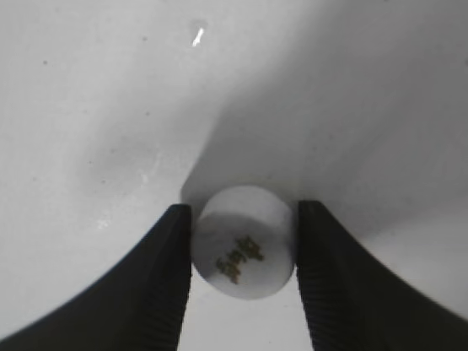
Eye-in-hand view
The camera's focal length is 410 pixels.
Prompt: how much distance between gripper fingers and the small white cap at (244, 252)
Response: 1.5 cm

